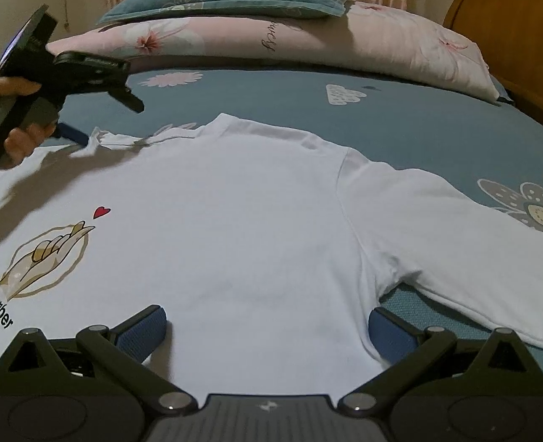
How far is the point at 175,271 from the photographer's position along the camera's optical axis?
0.556 feet

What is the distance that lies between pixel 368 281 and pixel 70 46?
3.556 ft

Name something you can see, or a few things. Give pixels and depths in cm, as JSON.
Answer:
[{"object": "blue bedsheet", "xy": [426, 112], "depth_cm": 43.8}, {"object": "stacked pillows", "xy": [279, 33], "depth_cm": 63.1}, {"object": "collar", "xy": [178, 133], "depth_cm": 33.3}, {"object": "white long-sleeved shirt", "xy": [237, 218], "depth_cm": 20.8}]

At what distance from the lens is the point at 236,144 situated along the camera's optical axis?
11.85 inches

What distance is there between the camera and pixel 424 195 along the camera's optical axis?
9.13 inches

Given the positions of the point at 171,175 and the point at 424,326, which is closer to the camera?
the point at 424,326

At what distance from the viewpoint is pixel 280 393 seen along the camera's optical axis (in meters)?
0.113

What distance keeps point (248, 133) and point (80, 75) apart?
18.4cm

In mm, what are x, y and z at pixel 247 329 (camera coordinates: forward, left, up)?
(140, 11, -50)

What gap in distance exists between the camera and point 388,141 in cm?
33.1

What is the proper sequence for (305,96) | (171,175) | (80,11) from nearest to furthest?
(171,175) < (305,96) < (80,11)

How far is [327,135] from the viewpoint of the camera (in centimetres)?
33.6

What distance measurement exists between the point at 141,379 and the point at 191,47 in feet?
2.615

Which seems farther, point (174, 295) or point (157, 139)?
point (157, 139)

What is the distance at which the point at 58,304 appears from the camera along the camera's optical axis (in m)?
0.147

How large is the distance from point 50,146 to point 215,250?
0.358 metres

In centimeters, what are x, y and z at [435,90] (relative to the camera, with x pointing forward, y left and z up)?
(60.3, -37.5, 30.4)

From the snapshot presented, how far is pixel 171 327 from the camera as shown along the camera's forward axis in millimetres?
140
